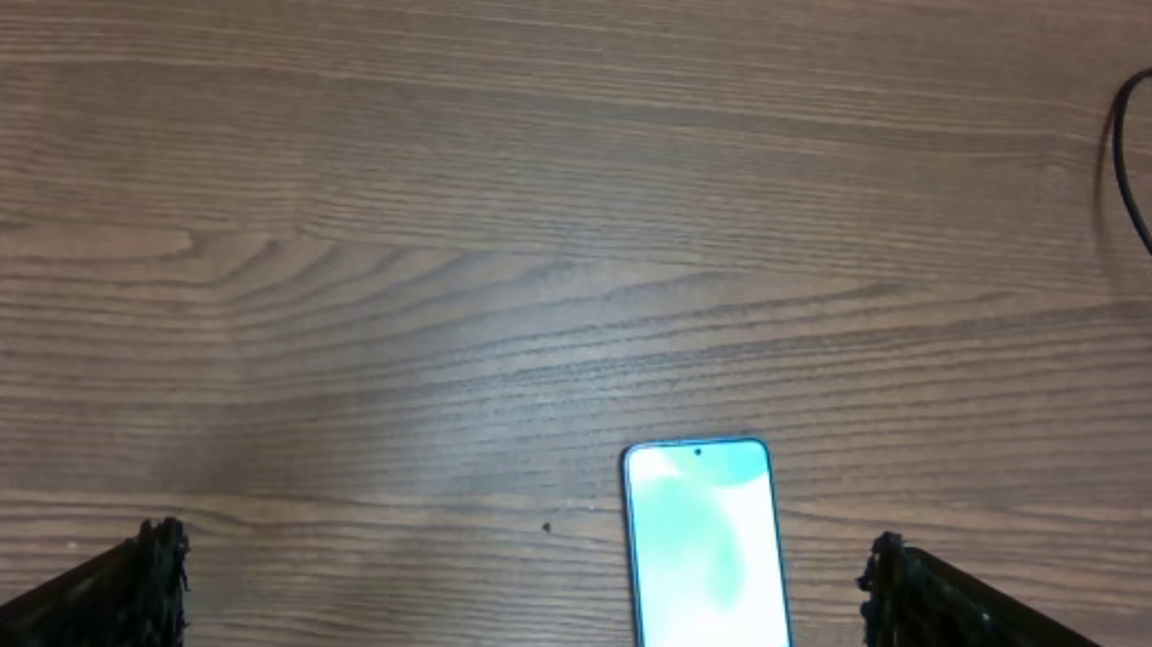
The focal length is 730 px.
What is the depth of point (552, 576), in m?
0.34
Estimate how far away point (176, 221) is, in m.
0.35
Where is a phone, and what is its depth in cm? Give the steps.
Location: (701, 516)
Opposite edges: (635, 589), (781, 576)
Size in pixels = sqrt((781 - 635)**2 + (589 - 576)**2) = 147 px
Physical size ~ 7.3 cm
Distance from the camera = focal length * physical size / size in pixels = 730 * 7.3 / 147 = 36.3 cm
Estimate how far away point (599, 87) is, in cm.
39.6
